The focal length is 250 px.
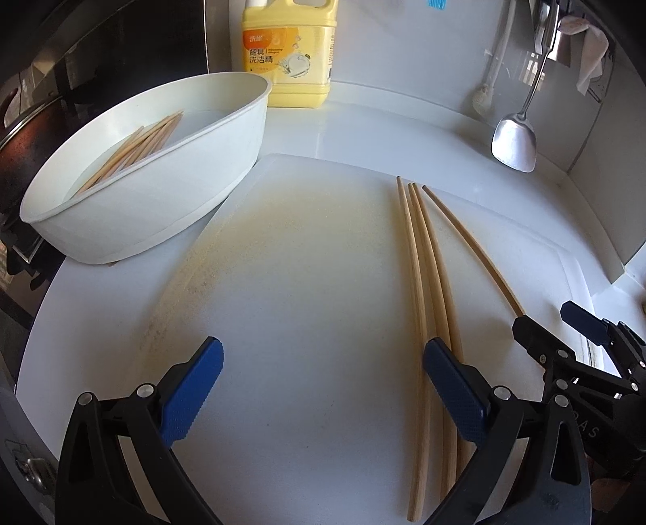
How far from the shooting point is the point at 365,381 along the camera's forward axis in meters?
0.112

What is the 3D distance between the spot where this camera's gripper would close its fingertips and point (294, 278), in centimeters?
3.6

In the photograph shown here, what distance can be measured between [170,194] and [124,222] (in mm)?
36

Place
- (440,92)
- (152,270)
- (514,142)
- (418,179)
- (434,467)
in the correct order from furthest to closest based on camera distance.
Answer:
(440,92), (514,142), (418,179), (152,270), (434,467)

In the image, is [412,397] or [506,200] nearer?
[412,397]

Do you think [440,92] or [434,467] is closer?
[434,467]

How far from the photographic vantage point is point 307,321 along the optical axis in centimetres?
12.9

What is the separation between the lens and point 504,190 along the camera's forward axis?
0.253m

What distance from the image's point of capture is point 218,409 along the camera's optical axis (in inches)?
3.86

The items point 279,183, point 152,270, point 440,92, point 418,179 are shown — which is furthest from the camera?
point 440,92

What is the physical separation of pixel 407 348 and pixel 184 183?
0.536ft

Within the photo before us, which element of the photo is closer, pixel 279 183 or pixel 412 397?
pixel 412 397

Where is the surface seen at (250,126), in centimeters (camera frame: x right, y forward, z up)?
(-5.4, 15.6, 10.7)

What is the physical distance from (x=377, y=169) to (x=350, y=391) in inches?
8.10

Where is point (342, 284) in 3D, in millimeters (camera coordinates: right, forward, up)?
(11, 143, -8)

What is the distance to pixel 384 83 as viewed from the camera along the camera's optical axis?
33.1 cm

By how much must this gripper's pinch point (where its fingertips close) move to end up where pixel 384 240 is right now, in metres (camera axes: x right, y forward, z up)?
(0.042, 0.035, 0.055)

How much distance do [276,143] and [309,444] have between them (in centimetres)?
27.3

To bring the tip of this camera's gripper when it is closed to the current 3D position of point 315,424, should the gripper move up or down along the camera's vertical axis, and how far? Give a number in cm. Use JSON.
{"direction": "down", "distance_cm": 3.7}

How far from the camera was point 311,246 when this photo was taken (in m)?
0.157

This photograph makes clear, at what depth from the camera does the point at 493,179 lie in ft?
0.869

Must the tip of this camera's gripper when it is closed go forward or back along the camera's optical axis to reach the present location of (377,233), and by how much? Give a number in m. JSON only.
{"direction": "forward", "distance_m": 0.038}

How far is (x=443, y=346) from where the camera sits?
0.318 ft

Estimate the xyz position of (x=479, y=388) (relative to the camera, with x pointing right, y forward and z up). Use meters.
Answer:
(0.054, 0.066, -0.041)

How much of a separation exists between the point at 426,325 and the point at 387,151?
214mm

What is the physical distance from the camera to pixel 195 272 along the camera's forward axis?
0.140m

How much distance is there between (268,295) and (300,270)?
0.080ft
